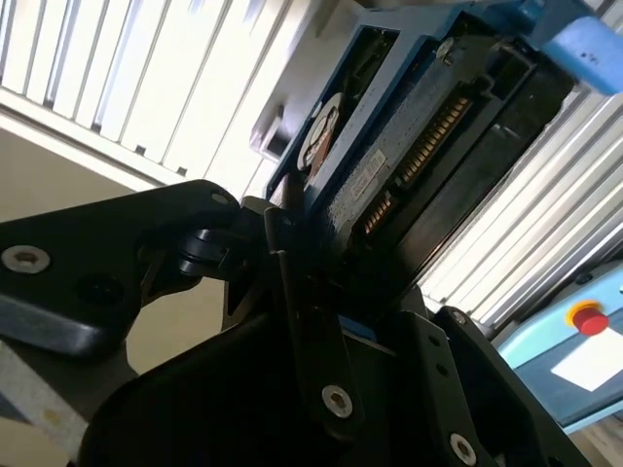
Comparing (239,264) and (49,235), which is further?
(239,264)

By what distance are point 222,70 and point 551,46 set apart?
0.281 meters

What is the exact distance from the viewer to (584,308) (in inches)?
15.64

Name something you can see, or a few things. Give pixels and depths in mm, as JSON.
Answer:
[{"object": "disk", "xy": [419, 146], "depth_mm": 102}]

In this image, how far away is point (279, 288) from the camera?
89 mm

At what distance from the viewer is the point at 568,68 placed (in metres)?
0.082

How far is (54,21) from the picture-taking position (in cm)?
29.6

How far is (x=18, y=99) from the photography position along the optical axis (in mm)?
324

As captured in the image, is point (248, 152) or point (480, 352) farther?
point (248, 152)

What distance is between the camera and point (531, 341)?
422 millimetres

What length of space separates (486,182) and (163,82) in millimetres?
300

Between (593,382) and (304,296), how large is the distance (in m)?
0.541

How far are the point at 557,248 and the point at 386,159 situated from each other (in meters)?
0.388

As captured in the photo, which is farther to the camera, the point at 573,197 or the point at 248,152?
the point at 573,197

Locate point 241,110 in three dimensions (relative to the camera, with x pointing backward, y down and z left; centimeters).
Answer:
(-33.1, -10.4, 5.8)

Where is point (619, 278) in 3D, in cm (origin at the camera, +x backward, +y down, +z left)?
(-38.5, 4.8, -31.3)

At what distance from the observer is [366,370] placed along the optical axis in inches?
3.51

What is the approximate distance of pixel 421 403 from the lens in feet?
0.256
